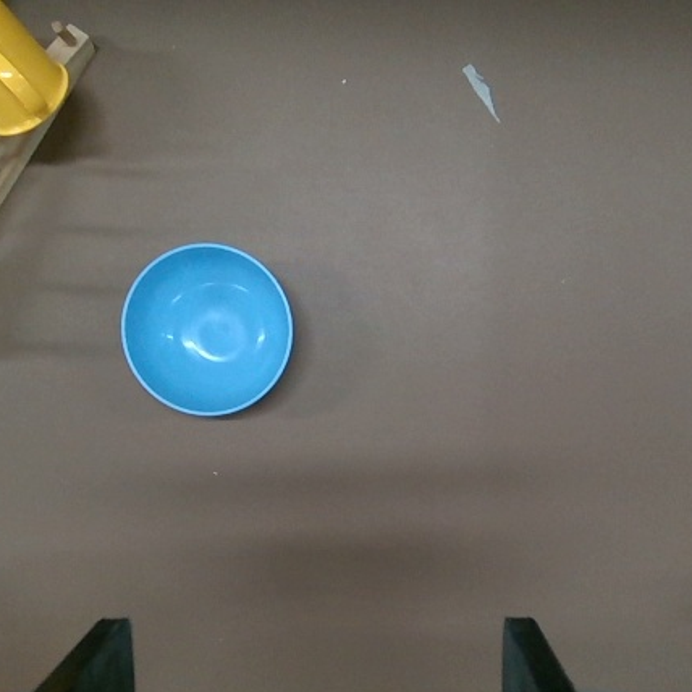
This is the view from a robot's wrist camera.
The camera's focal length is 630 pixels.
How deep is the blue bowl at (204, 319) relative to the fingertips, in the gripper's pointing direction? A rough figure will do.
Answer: 375 millimetres
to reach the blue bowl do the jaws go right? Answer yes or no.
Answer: no
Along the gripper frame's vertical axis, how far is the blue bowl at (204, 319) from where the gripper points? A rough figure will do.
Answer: 94 millimetres up
